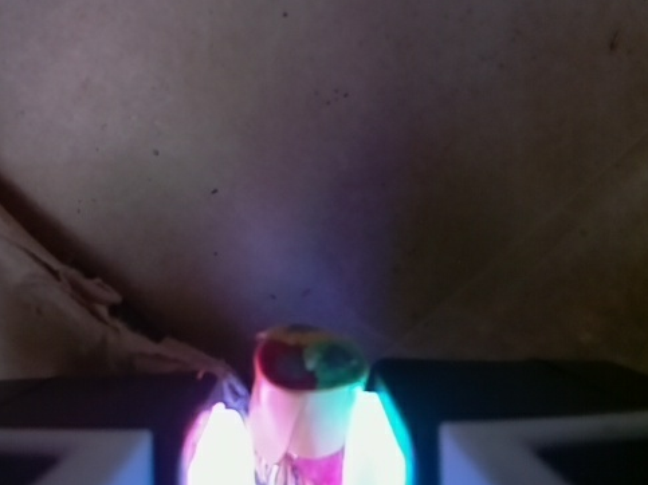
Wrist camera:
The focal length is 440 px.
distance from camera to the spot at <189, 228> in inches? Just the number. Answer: 2.6
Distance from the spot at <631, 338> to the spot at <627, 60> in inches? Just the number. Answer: 1.9
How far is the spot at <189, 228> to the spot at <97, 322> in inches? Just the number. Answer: 0.8
